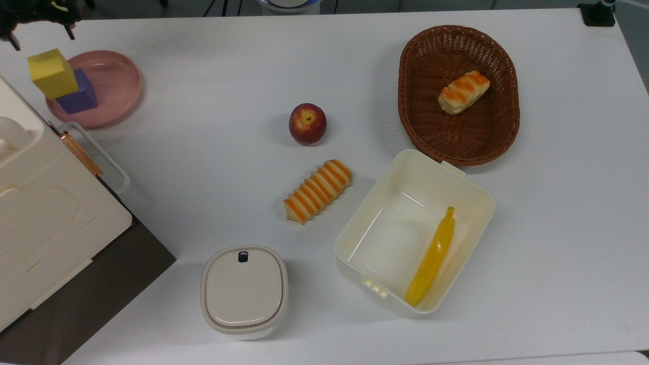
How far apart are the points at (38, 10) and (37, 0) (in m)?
0.035
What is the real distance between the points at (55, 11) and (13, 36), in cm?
9.4
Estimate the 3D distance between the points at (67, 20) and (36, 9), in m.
0.054
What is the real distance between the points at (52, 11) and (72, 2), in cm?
3.8
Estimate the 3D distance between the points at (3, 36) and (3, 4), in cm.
9.8
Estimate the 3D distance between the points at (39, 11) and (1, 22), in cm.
8.0
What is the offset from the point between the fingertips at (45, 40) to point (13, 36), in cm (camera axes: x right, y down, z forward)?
-3.7, 0.3, -3.1
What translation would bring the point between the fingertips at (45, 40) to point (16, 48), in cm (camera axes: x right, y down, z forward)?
-3.8, 2.1, -2.2
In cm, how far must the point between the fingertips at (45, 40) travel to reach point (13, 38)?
4.9
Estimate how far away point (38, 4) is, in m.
0.742
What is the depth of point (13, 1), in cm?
69.1
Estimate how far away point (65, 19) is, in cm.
78.9
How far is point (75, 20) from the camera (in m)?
0.797
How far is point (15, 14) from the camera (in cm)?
73.4
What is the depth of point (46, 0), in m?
0.741
